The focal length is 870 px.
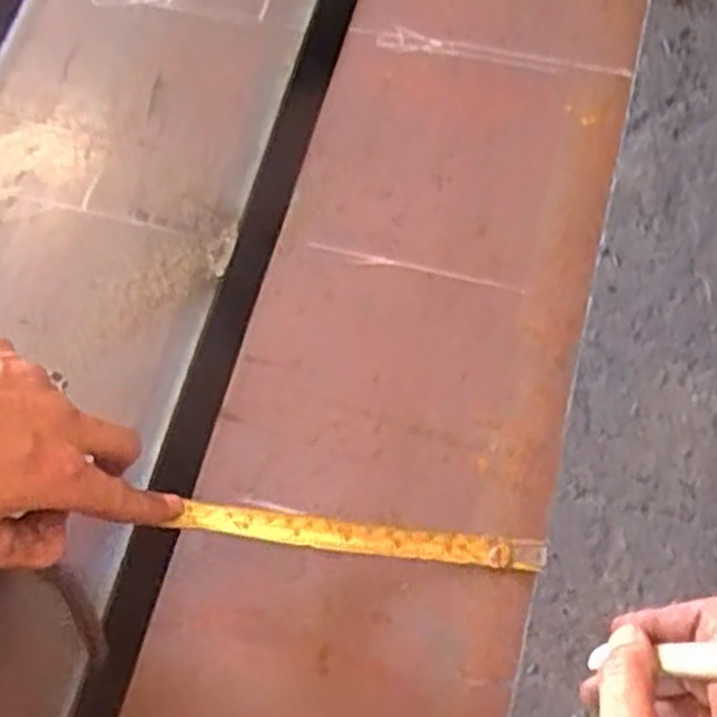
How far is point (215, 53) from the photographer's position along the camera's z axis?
1.760 ft

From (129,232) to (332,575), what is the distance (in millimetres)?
226

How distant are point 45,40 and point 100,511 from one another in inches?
12.99

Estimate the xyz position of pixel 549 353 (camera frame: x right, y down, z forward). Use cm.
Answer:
(10.3, -0.3, 47.0)

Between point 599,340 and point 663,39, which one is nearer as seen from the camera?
point 599,340

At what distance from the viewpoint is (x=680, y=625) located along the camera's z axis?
0.334 metres

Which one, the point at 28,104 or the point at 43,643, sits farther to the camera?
the point at 28,104

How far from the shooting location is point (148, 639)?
43.8 cm

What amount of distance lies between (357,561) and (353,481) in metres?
0.042

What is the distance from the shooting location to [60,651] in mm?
439

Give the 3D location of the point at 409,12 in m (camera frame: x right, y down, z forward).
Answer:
(0.033, -0.223, 0.555)

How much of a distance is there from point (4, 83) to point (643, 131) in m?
1.301

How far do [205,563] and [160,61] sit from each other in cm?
30.8

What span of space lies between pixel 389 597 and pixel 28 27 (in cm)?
41.9

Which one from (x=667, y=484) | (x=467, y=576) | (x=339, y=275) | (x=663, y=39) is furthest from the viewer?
(x=663, y=39)

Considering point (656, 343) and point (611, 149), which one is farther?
point (656, 343)

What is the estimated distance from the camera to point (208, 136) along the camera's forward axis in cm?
52.0

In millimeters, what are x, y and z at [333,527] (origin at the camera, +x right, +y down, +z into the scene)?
(-12, 85, 440)

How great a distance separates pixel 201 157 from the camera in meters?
0.516

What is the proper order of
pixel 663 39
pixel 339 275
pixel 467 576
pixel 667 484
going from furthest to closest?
pixel 663 39 > pixel 667 484 > pixel 339 275 > pixel 467 576

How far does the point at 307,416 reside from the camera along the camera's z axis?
0.467 m

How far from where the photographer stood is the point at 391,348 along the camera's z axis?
480 mm

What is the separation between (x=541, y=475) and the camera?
448mm
